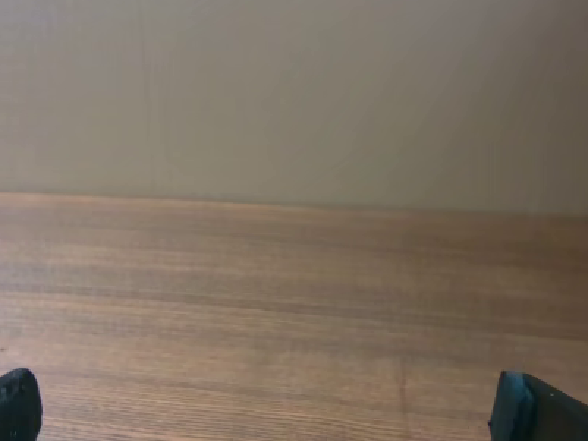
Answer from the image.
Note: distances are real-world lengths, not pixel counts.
The straight-line distance between pixel (181, 183) and pixel (577, 380) is 488 mm.
Pixel (170, 312) lies at roughly 421 mm from the camera.
The picture puts pixel (456, 158) at a depth of 602 mm.
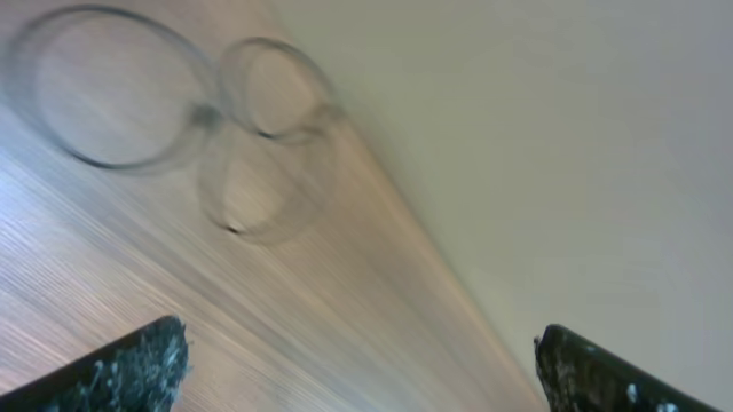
The straight-line distance between pixel (583, 263) and pixel (95, 108) is 496 mm.
Pixel (100, 25) lies at roughly 291 mm from the camera.
The picture puts pixel (448, 30) at a depth of 319 mm.
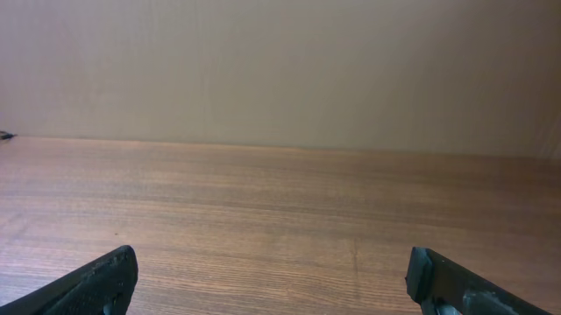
The straight-line distance between pixel (402, 178) and pixel (189, 156) is 421 mm.
Pixel (189, 156) lies at roughly 595 mm from the camera.
The picture puts pixel (114, 254) at a depth of 83 mm.
